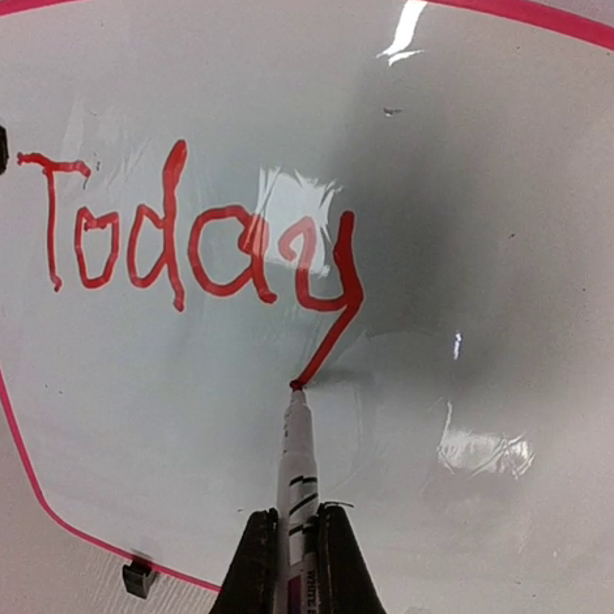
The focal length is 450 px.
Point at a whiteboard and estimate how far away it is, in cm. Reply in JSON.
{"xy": [442, 214], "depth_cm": 11.1}
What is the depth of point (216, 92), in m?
0.111
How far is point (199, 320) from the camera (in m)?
0.143
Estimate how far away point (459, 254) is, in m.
0.114
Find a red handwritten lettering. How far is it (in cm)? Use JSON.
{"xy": [252, 242], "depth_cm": 12.7}
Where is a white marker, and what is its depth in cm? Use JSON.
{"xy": [297, 591], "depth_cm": 7.0}
